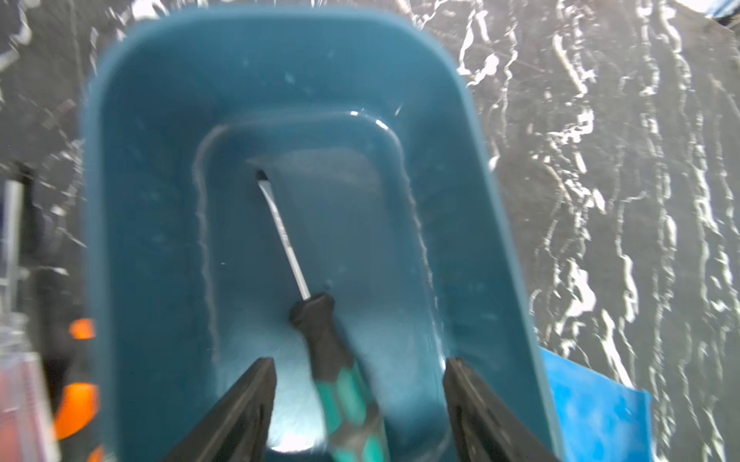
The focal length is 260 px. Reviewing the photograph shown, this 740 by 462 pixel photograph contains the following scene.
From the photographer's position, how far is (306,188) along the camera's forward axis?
16.2 centimetres

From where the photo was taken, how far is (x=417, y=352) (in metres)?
0.164

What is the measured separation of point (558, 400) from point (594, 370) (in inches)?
1.65

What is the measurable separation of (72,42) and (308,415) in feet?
0.811

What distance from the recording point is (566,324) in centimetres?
19.4

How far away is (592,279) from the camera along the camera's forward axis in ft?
0.676

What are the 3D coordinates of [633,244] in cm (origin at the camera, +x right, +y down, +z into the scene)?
(23.2, 1.5, 22.1)

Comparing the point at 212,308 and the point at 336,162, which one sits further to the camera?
the point at 336,162

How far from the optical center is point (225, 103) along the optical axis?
0.467 feet

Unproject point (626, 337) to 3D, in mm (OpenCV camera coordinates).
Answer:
(210, 83, 205)

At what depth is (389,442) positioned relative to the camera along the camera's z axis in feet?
0.499

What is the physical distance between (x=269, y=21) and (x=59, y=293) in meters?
0.163

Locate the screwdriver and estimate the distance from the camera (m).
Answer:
(324, 332), 0.147 m

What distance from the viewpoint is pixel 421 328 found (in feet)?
0.547

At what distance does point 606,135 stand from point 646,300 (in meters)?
0.137

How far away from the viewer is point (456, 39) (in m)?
0.214

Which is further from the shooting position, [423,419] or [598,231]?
[598,231]

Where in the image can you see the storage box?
(140, 200)

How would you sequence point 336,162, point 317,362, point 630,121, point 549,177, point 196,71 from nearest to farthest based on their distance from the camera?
1. point 196,71
2. point 317,362
3. point 336,162
4. point 549,177
5. point 630,121
